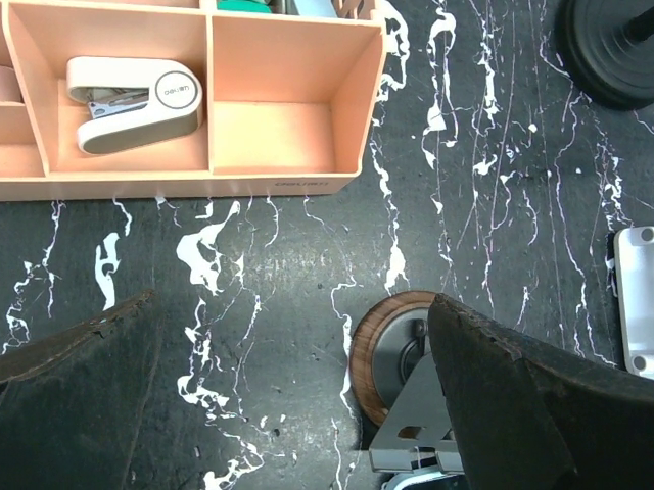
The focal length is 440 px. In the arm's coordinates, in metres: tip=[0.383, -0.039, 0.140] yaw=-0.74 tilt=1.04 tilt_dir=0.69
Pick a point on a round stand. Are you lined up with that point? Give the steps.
Round stand: at (623, 68)
Where the gripper would land if lowered vertically: (251, 306)
Gap right in the image: about 0.279 m
Gap up in the image: about 0.181 m
Image right, in the arm's axes = (cos(yaw), sin(yaw)) = (cos(-0.74), sin(-0.74)) = (0.738, -0.674)
Image up, in the arm's axes = (-sin(yaw), cos(yaw)) = (0.674, 0.738)
Move = gap right * image right + gap up * image up = 0.279 * (0.738, -0.674) + 0.181 * (0.674, 0.738) = (0.328, -0.054) m
Goal = tip + move = (0.383, -0.039) + (0.328, -0.054) = (0.711, -0.093) m
Distance to move = sqrt(0.328^2 + (-0.054)^2) = 0.332 m
Lined up (within 0.02 m)? 0.332 >= 0.02, so no
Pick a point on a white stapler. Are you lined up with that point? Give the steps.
White stapler: at (139, 92)
Where the gripper would land if lowered vertically: (251, 306)
Gap right in the image: about -0.065 m
Gap up in the image: about 0.106 m
Image right, in the arm's axes = (cos(yaw), sin(yaw)) = (cos(-0.74), sin(-0.74)) = (0.738, -0.674)
Image up, in the arm's axes = (-sin(yaw), cos(yaw)) = (0.674, 0.738)
Move = gap right * image right + gap up * image up = -0.065 * (0.738, -0.674) + 0.106 * (0.674, 0.738) = (0.023, 0.122) m
Goal = tip + move = (0.383, -0.039) + (0.023, 0.122) = (0.406, 0.083) m
Distance to move = sqrt(0.023^2 + 0.122^2) = 0.124 m
Lined up (within 0.02 m)? 0.124 >= 0.02, so no
